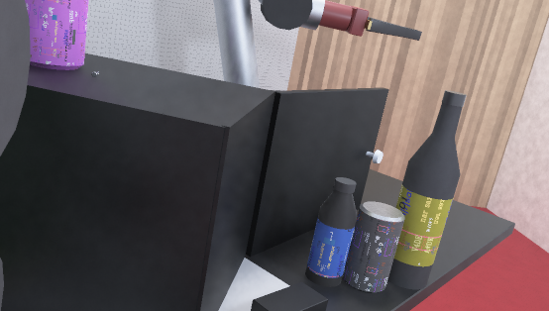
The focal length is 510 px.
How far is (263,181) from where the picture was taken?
0.74 meters

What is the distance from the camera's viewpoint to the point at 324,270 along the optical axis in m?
0.73

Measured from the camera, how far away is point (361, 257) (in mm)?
735

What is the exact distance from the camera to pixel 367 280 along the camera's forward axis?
738 mm

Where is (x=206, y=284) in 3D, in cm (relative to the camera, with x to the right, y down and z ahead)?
(-6.9, 13.2, 51.0)

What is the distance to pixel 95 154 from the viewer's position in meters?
0.48

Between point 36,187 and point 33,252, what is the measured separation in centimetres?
7.3

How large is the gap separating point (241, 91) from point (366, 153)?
1.394 feet

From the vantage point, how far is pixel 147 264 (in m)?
0.50

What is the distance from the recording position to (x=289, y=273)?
758 millimetres

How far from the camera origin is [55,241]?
20.09 inches

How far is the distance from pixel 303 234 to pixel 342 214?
0.21 m

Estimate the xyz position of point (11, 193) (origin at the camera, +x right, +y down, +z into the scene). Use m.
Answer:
(-0.269, 0.039, 0.505)

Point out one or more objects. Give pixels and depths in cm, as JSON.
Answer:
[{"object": "can", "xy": [373, 247], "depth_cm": 72.4}, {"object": "box", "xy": [287, 310], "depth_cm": 60.7}, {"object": "bottle", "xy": [427, 197], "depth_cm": 74.4}]

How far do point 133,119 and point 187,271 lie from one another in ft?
0.52
